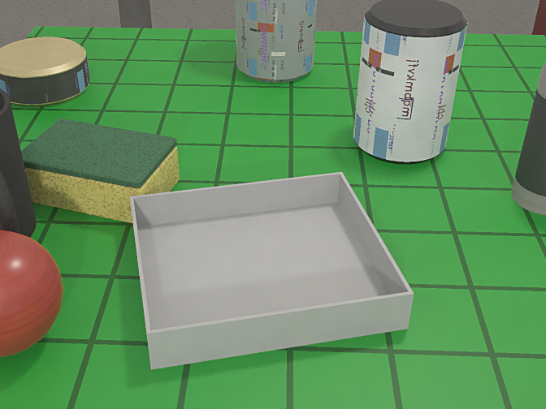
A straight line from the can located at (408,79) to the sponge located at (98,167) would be 226 mm long.
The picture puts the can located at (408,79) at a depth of 508 mm.
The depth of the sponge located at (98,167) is 474 mm.
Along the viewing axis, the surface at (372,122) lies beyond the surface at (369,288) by 112 mm.
